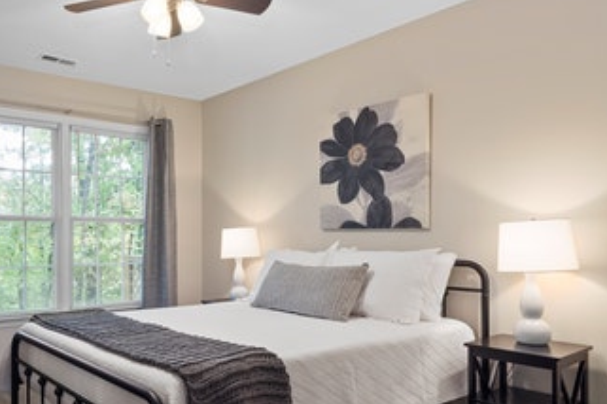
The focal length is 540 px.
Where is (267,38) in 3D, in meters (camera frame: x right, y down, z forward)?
(-0.28, -1.10, 3.80)

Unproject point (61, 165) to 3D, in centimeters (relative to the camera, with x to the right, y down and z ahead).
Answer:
(-203, -31, 424)

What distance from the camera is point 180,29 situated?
2628 mm

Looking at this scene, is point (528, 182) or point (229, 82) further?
point (229, 82)

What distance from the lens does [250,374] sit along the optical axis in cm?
191

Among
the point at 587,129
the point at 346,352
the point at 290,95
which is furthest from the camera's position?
the point at 290,95

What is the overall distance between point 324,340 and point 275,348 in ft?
0.91

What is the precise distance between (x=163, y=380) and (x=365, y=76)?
2774 millimetres

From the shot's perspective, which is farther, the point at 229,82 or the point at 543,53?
the point at 229,82

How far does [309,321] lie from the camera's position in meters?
3.01

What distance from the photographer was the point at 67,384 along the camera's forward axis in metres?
2.19

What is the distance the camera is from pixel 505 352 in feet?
8.94

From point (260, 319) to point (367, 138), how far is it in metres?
1.52

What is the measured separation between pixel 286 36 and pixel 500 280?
6.68 ft

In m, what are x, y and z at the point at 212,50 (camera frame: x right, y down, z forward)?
(-0.68, -1.09, 3.93)

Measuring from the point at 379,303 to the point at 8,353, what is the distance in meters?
2.11

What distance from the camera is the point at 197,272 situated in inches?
205

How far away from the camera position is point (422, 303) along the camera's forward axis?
3.15 m

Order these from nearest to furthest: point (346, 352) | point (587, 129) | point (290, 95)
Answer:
point (346, 352) → point (587, 129) → point (290, 95)

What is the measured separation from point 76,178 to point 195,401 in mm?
3222

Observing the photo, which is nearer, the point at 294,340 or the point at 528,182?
the point at 294,340

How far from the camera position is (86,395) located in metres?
2.05

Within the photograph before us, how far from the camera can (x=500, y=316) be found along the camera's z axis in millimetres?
3260
